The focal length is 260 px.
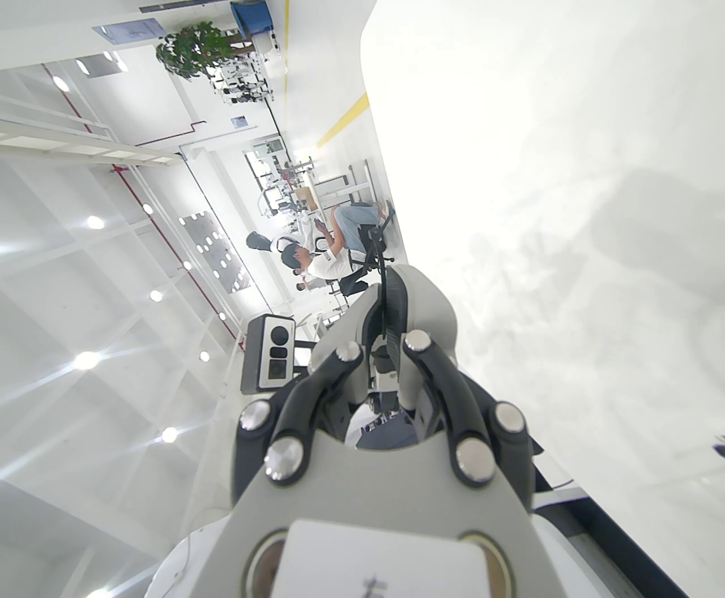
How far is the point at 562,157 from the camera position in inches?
7.02

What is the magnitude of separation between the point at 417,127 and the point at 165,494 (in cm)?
574.2

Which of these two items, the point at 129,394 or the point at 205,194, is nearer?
the point at 129,394

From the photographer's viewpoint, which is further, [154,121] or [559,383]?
[154,121]

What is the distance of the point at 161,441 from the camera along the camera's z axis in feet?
12.87

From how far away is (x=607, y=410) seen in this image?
22.2 cm

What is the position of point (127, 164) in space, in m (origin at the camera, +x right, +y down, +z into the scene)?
(-5.110, -2.294, 5.023)

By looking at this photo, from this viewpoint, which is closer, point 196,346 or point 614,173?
point 614,173

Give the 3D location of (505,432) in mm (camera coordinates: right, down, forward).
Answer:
(33, 41, 68)

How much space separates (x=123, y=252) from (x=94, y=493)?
3597mm

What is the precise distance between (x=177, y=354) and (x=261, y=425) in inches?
241.31

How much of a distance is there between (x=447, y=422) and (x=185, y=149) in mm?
7656

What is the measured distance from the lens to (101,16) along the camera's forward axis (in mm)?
3172

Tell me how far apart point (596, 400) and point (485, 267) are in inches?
6.47

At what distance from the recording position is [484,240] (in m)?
0.29

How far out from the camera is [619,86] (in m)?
0.14

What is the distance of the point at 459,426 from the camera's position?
0.07 meters

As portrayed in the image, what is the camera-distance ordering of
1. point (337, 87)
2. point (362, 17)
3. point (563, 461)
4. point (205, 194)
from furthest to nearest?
point (205, 194), point (337, 87), point (362, 17), point (563, 461)

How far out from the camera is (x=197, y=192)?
19.035 feet

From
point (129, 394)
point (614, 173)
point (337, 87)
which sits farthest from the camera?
point (129, 394)

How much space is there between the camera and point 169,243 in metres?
5.59

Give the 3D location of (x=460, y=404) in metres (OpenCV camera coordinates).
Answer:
(0.021, 0.035, 0.070)

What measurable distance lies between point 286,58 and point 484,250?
17.034ft
